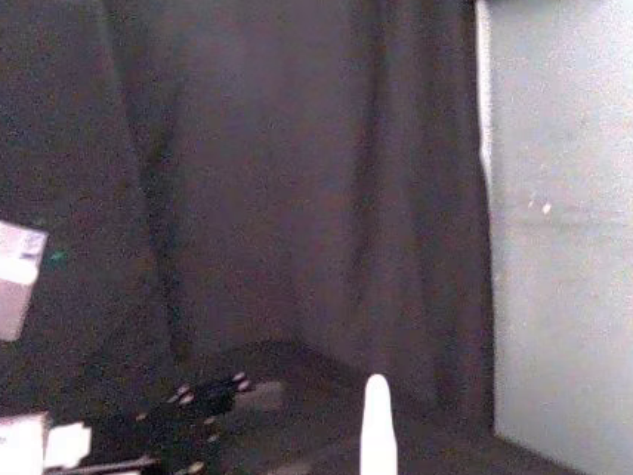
lens-to-point (x=309, y=135) distance - 81 cm
viewer distance to point (x=71, y=262) - 71 cm
point (x=550, y=381)/point (x=67, y=213) farther from lens - Point (x=550, y=381)
point (x=586, y=423) camera depth - 78 cm
depth to point (x=12, y=392) - 70 cm
point (x=12, y=392) → point (x=67, y=213) length - 23 cm
point (x=272, y=91) depth - 78 cm
